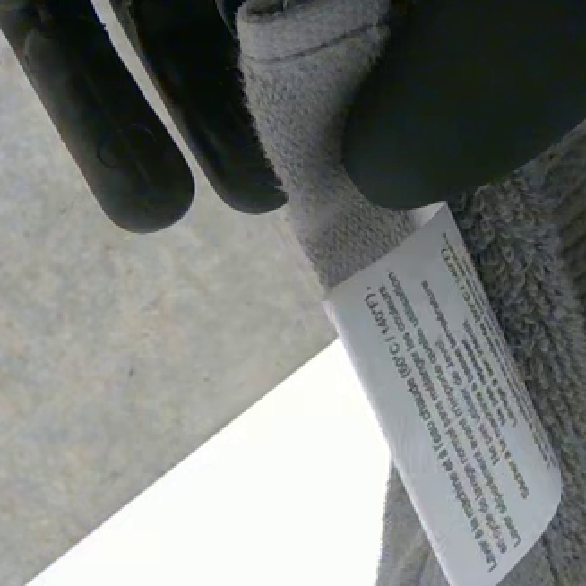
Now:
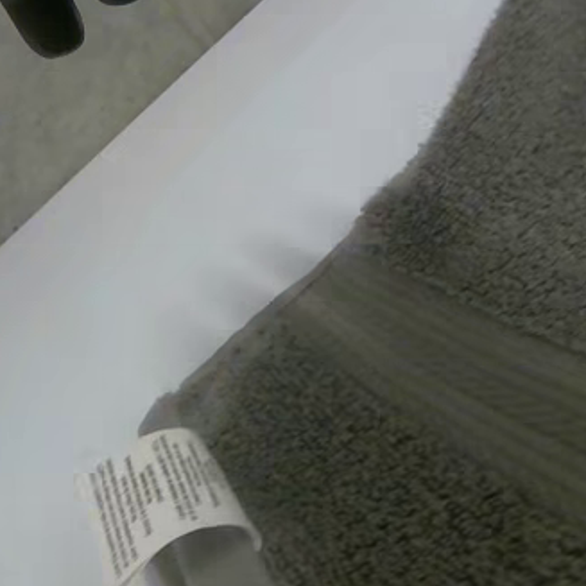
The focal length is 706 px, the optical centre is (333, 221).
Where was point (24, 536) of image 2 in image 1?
out of view
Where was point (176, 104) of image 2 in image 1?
[316, 379]
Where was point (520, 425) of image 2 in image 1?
out of view
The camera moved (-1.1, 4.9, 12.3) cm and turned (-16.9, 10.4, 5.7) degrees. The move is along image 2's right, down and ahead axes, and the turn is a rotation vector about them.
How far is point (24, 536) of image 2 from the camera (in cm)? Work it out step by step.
Same point in image 1: out of view, so can't triangulate
Estimated depth ≈ 26.1 cm
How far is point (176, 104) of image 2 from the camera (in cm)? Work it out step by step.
Same point in image 1: (316, 379)
Lens distortion: small
Corrected for the turn = (316, 379) rotated by (16.9, -10.4, -5.7) degrees = (192, 176)
Parallax in y = 176 − 104 = 72 px
Pixels from centre = 176 − 221 = -45 px
Depth = (focal length × move down − pixels from centre × move ahead) ÷ parallax = (706 × 4.9 − (-45) × 12.3) ÷ 72 = (3459.4 − (-553.5)) ÷ 72 = 4012.9 ÷ 72 = 55.7 cm
